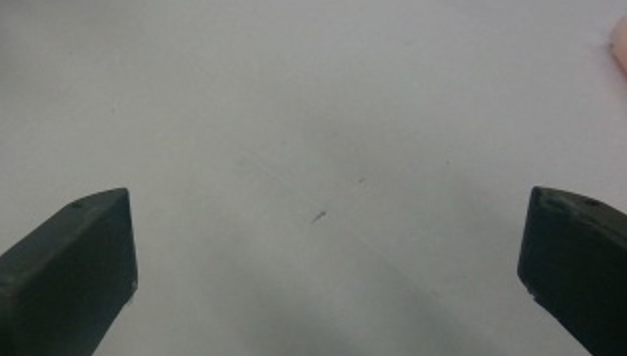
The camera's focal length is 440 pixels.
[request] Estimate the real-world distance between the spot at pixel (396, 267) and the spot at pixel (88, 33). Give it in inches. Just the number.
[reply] 6.9
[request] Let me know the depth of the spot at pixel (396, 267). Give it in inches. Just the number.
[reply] 5.3
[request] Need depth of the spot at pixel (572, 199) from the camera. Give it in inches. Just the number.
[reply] 3.4
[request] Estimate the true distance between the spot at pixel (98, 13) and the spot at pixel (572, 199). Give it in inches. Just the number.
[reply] 8.3
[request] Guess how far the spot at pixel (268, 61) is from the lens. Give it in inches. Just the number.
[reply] 7.0
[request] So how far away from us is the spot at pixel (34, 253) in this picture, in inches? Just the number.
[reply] 2.5
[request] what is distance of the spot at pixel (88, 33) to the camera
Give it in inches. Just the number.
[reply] 7.8
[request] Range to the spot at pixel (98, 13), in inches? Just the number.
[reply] 8.0
